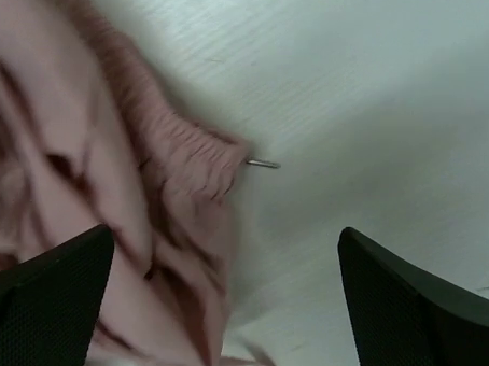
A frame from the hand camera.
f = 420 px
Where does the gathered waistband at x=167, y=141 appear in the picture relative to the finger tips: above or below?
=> above
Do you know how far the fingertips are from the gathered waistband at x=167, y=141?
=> 0.066 meters
